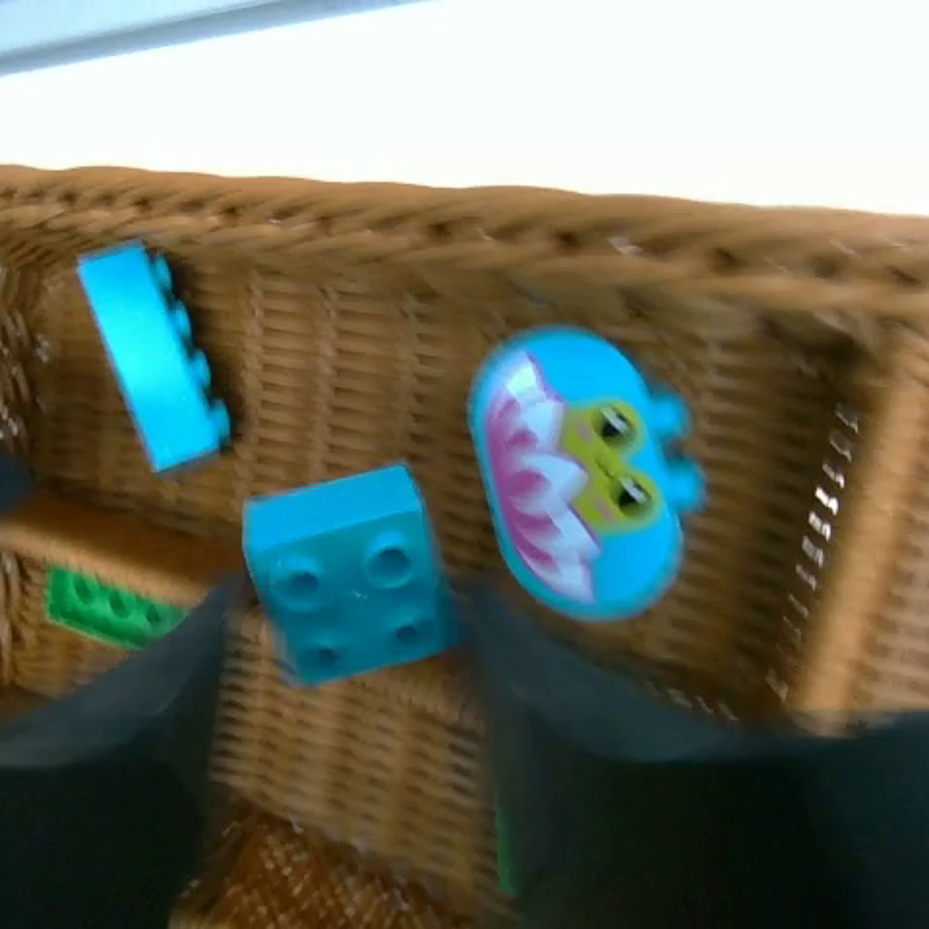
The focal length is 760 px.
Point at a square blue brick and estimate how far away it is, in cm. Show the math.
Position in the image: (351, 571)
Edges: (325, 483), (370, 669)
Span in pixels = √((370 − 325)² + (669 − 483)²) = 191 px
Actual span ≈ 3.7 cm
Distance from the camera = focal length × actual span ÷ span in pixels = 760 × 3.7 ÷ 191 = 14.7 cm
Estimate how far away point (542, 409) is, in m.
0.167
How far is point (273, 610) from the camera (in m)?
0.144
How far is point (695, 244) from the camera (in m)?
0.134
